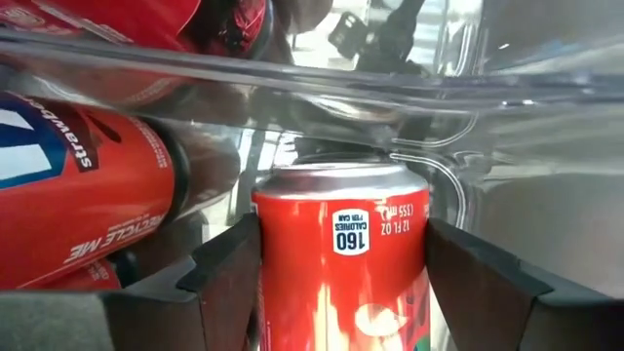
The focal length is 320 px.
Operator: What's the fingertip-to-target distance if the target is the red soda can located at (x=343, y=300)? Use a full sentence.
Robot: The straight-line distance between the gripper tips and the red soda can located at (x=343, y=300) is 0.028 m.
